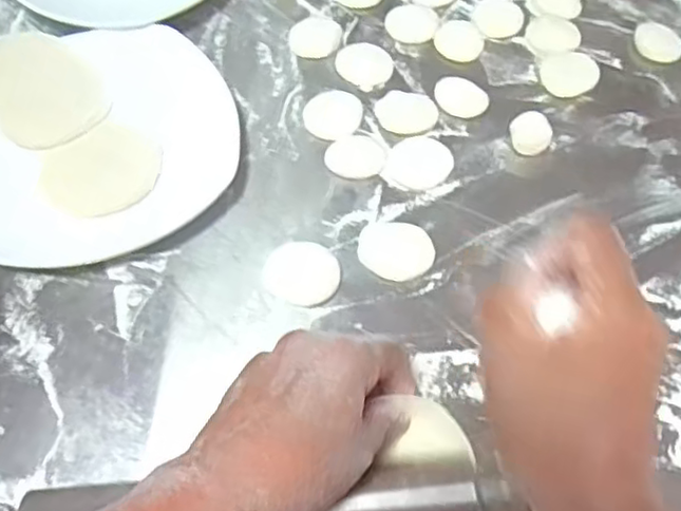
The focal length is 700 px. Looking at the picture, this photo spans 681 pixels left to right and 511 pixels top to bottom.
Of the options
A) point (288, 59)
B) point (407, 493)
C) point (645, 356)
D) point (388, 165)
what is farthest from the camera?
point (288, 59)

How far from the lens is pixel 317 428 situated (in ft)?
0.884

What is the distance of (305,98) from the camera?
1.562 ft

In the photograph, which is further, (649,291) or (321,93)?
(321,93)

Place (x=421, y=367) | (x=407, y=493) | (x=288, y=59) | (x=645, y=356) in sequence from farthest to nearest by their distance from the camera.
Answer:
(x=288, y=59)
(x=421, y=367)
(x=407, y=493)
(x=645, y=356)

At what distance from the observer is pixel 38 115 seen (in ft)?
1.494

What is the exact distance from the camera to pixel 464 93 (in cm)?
47.6

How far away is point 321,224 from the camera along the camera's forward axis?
0.424 meters

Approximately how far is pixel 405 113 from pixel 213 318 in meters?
0.192

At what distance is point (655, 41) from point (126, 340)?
0.418 meters

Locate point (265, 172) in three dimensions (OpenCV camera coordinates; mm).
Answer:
(-48, -53, 444)

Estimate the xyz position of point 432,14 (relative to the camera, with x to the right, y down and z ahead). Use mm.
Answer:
(69, -180, 519)

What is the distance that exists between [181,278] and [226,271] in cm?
2.7

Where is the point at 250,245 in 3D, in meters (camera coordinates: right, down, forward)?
(-0.054, -0.006, 0.416)

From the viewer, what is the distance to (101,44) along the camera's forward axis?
18.90 inches

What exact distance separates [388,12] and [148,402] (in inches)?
13.06

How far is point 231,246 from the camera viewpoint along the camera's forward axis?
416mm

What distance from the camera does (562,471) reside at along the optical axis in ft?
0.794

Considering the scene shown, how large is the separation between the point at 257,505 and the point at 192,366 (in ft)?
0.465

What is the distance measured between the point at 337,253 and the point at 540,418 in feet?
0.623

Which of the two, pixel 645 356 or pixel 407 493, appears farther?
pixel 407 493

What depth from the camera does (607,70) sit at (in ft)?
1.625

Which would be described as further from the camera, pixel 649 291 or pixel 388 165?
pixel 388 165
